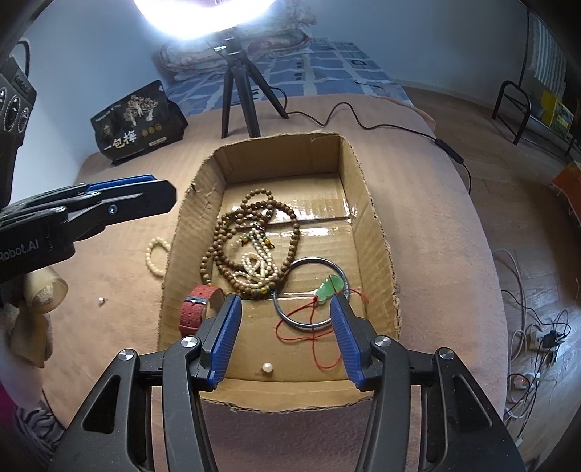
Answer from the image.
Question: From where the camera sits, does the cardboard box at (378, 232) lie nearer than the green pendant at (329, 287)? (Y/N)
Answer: Y

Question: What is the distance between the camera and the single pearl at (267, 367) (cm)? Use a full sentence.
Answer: The distance from the camera to the single pearl at (267, 367) is 17.2 cm.

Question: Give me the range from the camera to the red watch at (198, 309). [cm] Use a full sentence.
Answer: The red watch at (198, 309) lies at roughly 15.1 cm from the camera.

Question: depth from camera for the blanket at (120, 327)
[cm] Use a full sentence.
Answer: The blanket at (120, 327) lies at roughly 21.5 cm from the camera.

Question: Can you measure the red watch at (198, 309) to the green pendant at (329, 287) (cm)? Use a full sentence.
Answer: In the real scene, the red watch at (198, 309) and the green pendant at (329, 287) are separated by 11.6 cm, point to point.

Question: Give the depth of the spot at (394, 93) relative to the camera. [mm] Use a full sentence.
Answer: The estimated depth of the spot at (394, 93) from the camera is 440 mm.

